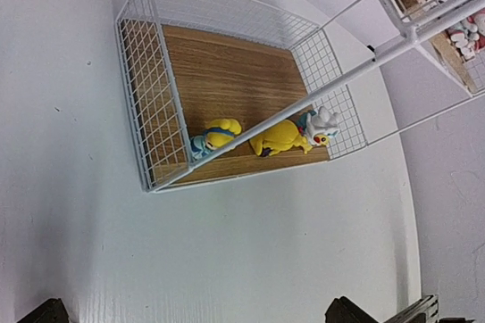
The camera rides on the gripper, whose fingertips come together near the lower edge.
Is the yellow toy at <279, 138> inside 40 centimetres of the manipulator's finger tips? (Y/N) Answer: Y
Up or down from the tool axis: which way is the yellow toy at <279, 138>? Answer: down
